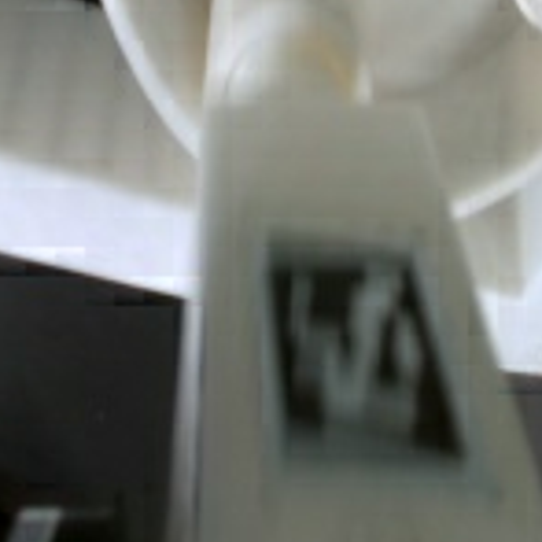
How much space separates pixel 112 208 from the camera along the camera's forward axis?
12.6 centimetres

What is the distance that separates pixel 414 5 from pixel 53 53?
0.080m

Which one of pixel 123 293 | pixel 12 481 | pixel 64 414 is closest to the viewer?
pixel 123 293

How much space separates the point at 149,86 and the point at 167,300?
9.3 centimetres

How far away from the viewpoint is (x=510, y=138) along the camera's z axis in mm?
120

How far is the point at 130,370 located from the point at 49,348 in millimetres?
29

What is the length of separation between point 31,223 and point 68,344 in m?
0.091

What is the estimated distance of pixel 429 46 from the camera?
0.426ft

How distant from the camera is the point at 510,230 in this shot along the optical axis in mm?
141

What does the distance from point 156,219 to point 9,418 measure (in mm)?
148

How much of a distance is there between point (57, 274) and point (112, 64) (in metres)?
0.075

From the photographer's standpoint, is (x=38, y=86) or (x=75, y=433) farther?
(x=75, y=433)

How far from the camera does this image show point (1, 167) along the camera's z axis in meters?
0.120

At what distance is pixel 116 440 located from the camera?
0.250 metres

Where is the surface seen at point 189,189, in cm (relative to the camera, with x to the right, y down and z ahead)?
(-1.8, -1.0, 12.6)

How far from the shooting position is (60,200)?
0.125 m

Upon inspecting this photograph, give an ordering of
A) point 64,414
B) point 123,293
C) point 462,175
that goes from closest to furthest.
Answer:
point 462,175 < point 123,293 < point 64,414

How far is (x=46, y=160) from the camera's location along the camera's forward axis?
0.397 feet

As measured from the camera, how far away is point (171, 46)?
0.114 meters

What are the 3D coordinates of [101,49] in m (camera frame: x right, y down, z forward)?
(-0.039, -0.029, 0.133)

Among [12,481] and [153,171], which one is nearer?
[153,171]

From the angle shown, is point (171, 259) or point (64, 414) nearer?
point (171, 259)

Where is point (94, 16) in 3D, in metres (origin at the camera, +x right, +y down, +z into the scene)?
(-0.041, -0.033, 0.135)
